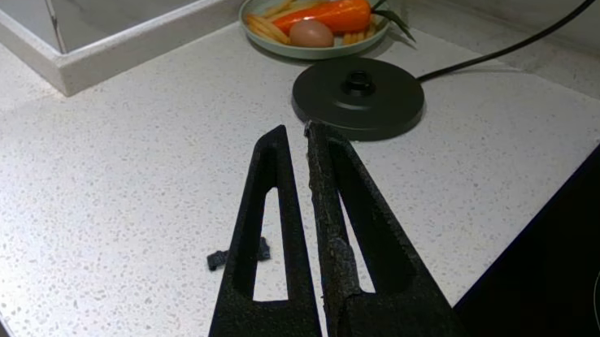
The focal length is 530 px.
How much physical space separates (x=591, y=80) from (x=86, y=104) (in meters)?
0.549

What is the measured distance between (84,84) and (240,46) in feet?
0.650

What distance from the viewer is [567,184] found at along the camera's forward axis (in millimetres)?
475

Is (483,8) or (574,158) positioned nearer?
(574,158)

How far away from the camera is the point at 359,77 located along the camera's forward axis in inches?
22.24

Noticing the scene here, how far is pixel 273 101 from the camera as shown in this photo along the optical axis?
0.571m

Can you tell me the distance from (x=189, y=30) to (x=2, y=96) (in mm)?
236

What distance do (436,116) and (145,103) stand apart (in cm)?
31.3

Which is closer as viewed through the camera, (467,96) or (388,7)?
(467,96)

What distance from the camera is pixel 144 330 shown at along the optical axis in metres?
0.366

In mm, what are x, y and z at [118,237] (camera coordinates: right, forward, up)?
(-152, 428, -57)

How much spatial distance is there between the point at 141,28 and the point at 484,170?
41.8cm

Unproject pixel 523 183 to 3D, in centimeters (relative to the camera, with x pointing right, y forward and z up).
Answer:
(19.8, 48.1, -1.3)

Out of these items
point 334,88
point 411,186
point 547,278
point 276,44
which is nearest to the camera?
point 547,278

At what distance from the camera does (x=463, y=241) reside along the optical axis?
431 mm

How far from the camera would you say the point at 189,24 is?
25.91 inches

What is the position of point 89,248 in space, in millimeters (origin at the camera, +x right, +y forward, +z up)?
(-173, 419, -65)

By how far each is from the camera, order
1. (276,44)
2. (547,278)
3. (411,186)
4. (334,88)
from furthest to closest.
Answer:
(276,44), (334,88), (411,186), (547,278)

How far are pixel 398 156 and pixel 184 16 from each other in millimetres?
329

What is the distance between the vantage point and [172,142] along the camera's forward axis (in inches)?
20.43

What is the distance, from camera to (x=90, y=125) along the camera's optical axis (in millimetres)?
538

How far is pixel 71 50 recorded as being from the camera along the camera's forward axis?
1.857 feet

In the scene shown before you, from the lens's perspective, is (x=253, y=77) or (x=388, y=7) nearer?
(x=253, y=77)
